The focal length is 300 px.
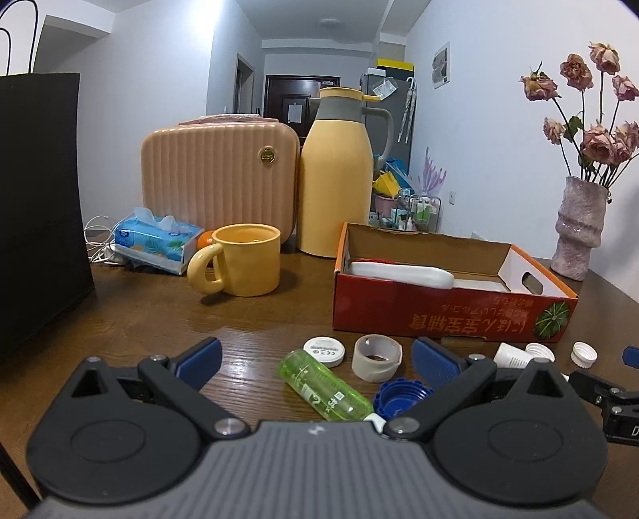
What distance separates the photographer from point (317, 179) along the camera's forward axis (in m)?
0.501

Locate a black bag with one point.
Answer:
[36, 200]

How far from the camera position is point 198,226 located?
1.715 feet

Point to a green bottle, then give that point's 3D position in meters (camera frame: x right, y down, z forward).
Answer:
(326, 385), at (0.006, 0.090, 0.213)

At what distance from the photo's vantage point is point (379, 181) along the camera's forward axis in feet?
8.768

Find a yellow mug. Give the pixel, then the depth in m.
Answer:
(240, 264), 0.371 m

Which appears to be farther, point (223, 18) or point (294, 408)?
point (223, 18)

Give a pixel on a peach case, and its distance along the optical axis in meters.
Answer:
(220, 180), 0.491 meters

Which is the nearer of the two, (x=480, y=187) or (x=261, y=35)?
(x=480, y=187)

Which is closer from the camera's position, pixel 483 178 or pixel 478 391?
pixel 478 391

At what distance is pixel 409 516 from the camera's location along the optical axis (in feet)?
0.112

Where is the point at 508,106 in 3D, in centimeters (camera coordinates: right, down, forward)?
(91.6, -77.0, 106.4)

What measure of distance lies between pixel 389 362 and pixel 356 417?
0.236 feet

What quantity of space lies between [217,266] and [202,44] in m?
2.797

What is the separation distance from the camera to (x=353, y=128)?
1.580 ft

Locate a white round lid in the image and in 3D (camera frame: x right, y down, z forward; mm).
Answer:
(324, 350), at (7, 82, 284)

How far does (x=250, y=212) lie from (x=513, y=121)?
1295 mm

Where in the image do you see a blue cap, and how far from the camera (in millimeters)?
(399,395), 230 millimeters

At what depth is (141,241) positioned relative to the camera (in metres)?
0.408

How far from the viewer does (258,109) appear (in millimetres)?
4025

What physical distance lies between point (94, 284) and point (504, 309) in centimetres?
56.4

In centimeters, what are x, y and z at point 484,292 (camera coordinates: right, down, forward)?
(18.0, 2.7, 28.6)

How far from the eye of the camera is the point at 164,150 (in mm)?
466
